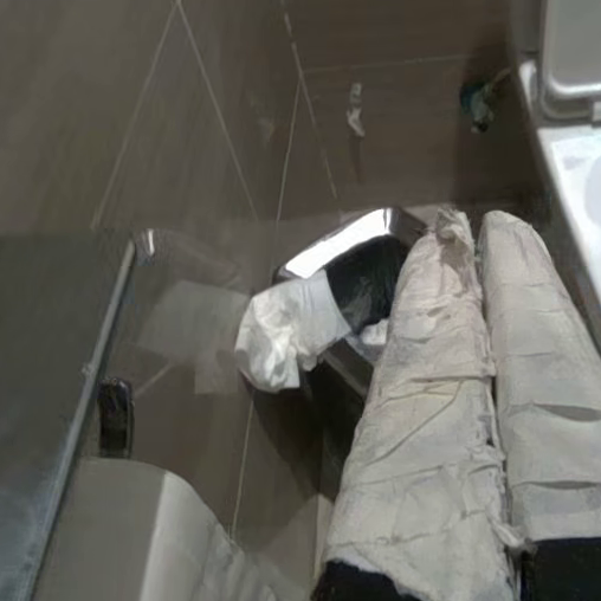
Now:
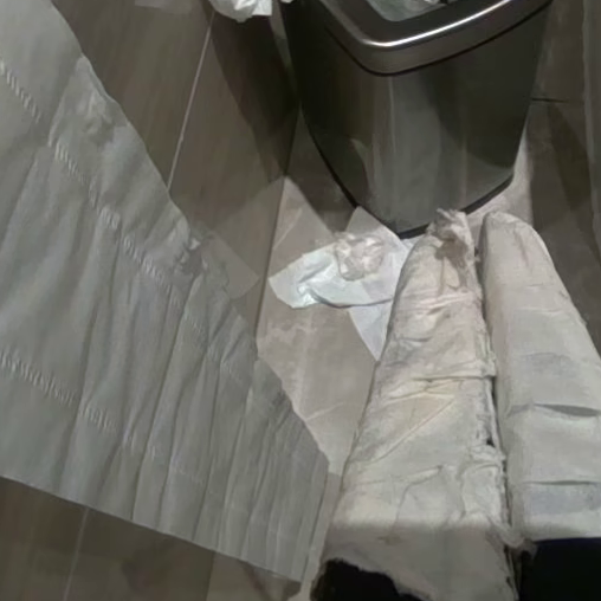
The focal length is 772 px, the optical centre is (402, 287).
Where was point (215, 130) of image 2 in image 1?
[262, 476]
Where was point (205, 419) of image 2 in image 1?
out of view
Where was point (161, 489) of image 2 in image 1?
out of view
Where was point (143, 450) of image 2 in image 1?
out of view
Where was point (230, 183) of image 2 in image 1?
[276, 515]
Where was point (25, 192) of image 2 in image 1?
out of view
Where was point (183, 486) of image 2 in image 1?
out of view
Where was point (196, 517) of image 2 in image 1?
out of view
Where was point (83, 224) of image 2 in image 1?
out of view
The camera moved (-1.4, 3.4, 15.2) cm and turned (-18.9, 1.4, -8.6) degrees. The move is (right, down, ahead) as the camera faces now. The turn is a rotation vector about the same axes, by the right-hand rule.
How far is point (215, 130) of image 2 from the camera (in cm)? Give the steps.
In image 1: (262, 476)
Lens distortion: small
Without the rotation = (262, 476) rotated by (18.9, -1.4, 8.6) degrees = (238, 195)
Shift in y = 195 − 130 = 65 px
Pixels from centre = 195 − 287 = -92 px
Depth = (focal length × move down − pixels from centre × move ahead) ÷ shift = (772 × 3.4 − (-92) × 15.2) ÷ 65 = (2624.8 − (-1398.4)) ÷ 65 = 4023.2 ÷ 65 = 61.9 cm
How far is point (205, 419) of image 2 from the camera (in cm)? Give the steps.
In image 1: out of view, so can't triangulate
Estimated depth ≈ 33.0 cm
